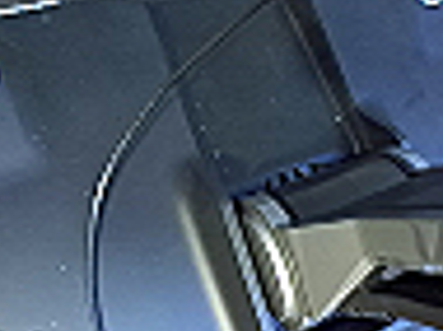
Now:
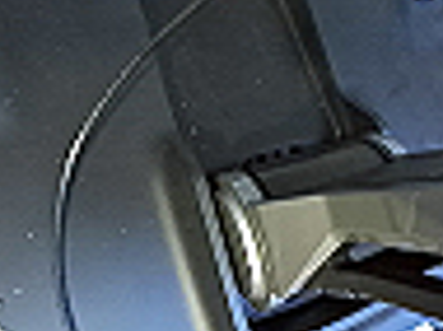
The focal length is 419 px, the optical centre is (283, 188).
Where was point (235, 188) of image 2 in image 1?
[263, 212]
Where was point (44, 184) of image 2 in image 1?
[74, 215]
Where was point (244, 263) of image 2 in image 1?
[277, 288]
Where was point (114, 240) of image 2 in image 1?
[144, 267]
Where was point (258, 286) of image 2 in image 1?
[291, 310]
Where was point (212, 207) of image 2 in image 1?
[239, 231]
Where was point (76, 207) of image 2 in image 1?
[107, 237]
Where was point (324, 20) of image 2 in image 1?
[336, 36]
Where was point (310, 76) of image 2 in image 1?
[325, 92]
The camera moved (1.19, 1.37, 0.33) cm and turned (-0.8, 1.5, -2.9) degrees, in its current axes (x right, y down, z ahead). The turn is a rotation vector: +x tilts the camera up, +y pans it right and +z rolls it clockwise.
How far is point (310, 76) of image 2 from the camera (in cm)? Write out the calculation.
In image 1: (325, 92)
Lens distortion: small
With the camera's turn undone = (325, 92) rotated by (0.8, -1.5, 2.9) degrees = (319, 88)
Parallax in y = 88 − 76 = 12 px
Pixels from centre = 88 − 188 = -100 px
Depth = (focal length × move down − pixels from centre × move ahead) / parallax = (419 × 1.37 − (-100) × 0.33) / 12 = (574.03 − (-33)) / 12 = 607.03 / 12 = 50.6 cm
